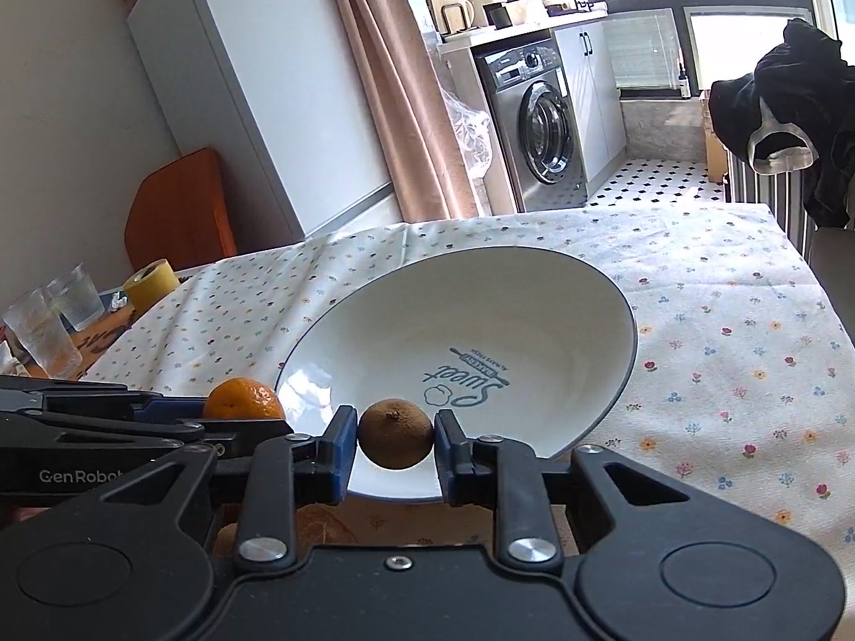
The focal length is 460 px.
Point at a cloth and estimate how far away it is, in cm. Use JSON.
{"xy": [748, 396], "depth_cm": 18.4}
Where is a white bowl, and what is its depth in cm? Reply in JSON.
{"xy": [516, 338], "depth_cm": 28.3}
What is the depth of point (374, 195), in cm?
123.9
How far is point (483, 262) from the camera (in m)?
0.323
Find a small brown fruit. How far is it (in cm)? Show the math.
Location: (393, 427)
Endpoints: (369, 459), (420, 409)
Span in pixels = √((420 − 369)² + (459 − 409)²) = 71 px
Real span ≈ 2.0 cm
Depth = focal length × real span / span in pixels = 460 × 2.0 / 71 = 13.0 cm
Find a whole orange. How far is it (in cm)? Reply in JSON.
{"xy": [239, 399], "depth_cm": 19.3}
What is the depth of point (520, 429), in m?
0.223
